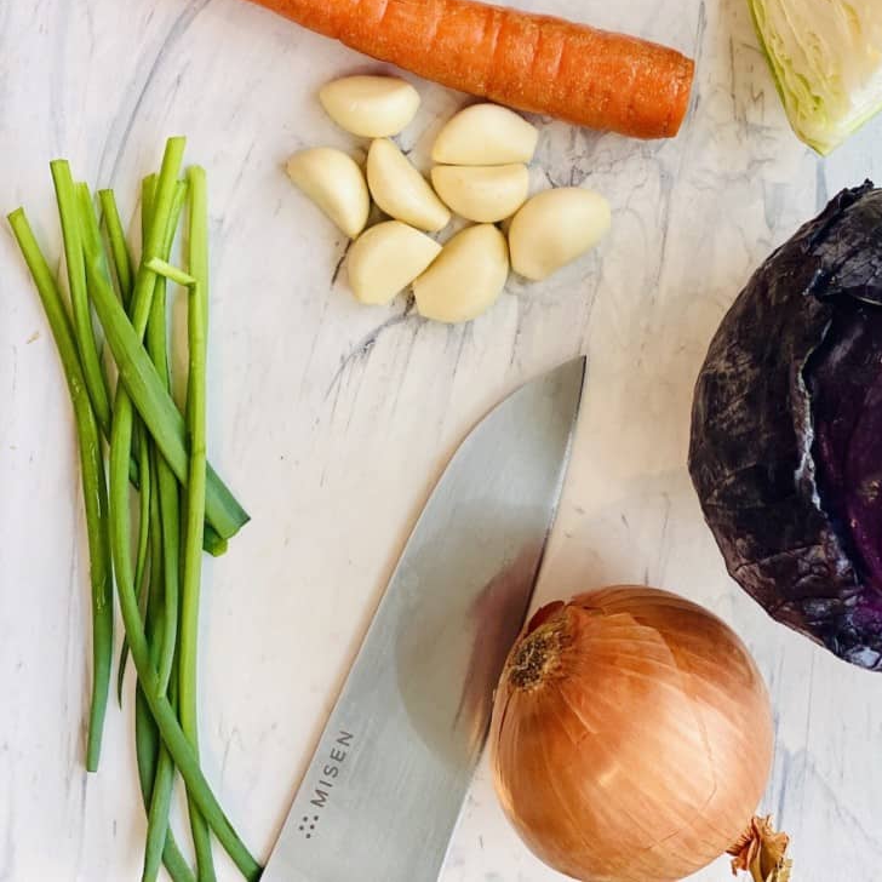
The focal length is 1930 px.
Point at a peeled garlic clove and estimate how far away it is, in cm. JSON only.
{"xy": [486, 137], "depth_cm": 53.2}
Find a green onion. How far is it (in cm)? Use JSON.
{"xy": [154, 391], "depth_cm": 51.3}
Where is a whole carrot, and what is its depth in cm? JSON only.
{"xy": [395, 13], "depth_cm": 53.1}
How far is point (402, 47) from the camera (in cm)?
53.4
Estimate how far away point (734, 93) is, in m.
0.544
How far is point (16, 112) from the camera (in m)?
0.536
